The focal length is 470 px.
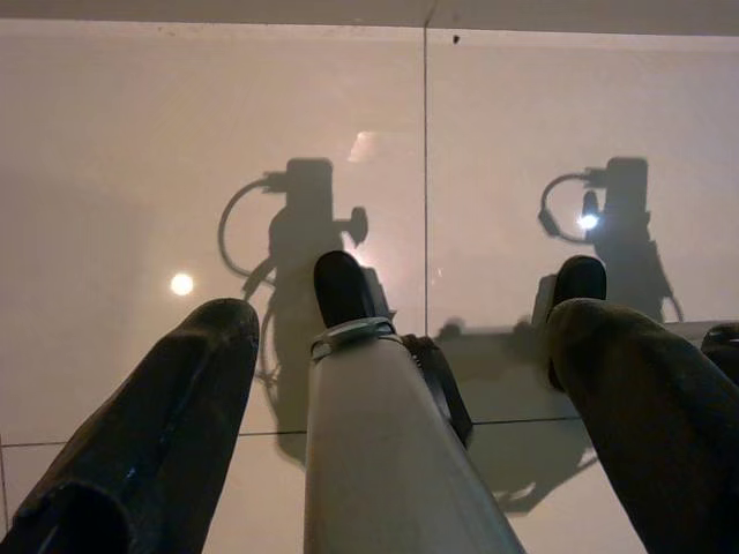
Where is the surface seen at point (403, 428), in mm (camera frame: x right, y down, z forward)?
(12, 57, 176)

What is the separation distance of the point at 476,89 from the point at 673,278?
39.2 cm

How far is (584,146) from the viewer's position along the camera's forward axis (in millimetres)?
643

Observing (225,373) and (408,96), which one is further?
(408,96)

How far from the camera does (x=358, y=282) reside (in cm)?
61.5

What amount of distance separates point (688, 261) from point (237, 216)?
2.094 feet

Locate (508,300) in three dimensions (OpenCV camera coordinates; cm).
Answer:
(19.0, 3.4, 65.5)

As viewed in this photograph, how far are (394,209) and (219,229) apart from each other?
0.232 m

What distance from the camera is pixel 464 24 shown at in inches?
23.76

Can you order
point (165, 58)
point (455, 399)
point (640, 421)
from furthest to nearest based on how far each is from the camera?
point (165, 58) > point (455, 399) > point (640, 421)

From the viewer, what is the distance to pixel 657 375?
7.2 cm

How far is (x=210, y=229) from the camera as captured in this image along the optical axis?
0.615 m

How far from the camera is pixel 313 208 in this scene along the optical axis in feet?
2.045

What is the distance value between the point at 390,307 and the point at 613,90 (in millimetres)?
428

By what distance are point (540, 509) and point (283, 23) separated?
75.9 centimetres

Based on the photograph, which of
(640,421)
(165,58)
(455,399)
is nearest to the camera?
(640,421)

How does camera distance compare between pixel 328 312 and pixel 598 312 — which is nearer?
pixel 598 312

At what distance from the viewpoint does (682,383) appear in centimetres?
6.8

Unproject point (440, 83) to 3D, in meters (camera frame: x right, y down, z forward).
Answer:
(0.090, -0.257, 0.620)

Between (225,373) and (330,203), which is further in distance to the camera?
(330,203)

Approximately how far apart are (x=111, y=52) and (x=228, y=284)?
325mm

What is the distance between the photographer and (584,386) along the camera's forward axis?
90 millimetres

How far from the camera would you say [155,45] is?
0.587 m
